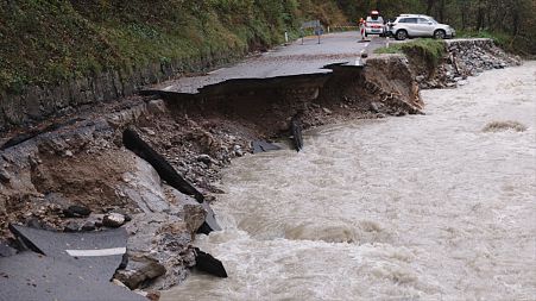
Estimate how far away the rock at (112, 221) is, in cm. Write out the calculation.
Edges: (102, 220), (125, 220)
Real size ≈ 32.1 cm
Apparent size = 125 − 102 = 23 px
Focal length ≈ 550 px
Depth = focal length × real size / apparent size = 550 × 32.1 / 23 = 767.6 cm
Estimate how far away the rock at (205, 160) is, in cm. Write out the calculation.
Edges: (197, 156), (212, 162)
Real size ≈ 37.1 cm
Apparent size = √((212 − 197)² + (162 − 156)²) = 16 px
Depth = focal length × real size / apparent size = 550 × 37.1 / 16 = 1275.3 cm
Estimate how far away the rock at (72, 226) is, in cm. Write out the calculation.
Edges: (63, 225), (79, 225)
Real size ≈ 21.6 cm
Apparent size = 79 − 63 = 16 px
Depth = focal length × real size / apparent size = 550 × 21.6 / 16 = 742.5 cm
